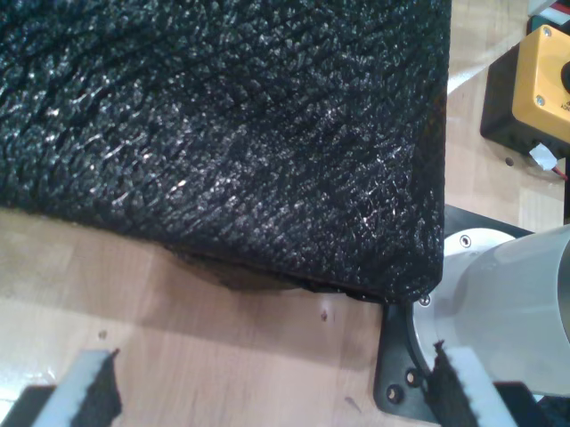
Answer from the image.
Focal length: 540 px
The z-distance from the camera to the surface at <35, 257> is 30.0cm.
From the viewpoint of this photo, the surface at <52, 277> is 30.0cm away.
Seen from the camera, the surface at <62, 14> lies at a depth of 23.7cm.
Straight-line distance, the surface at <123, 111> to the surface at <52, 277>: 11.8cm.
The surface at <529, 179> is at a depth of 42.6cm.
Looking through the camera, the surface at <123, 111> is about 23.4cm away.
The range from the camera to the surface at <348, 255> is 25.3cm.
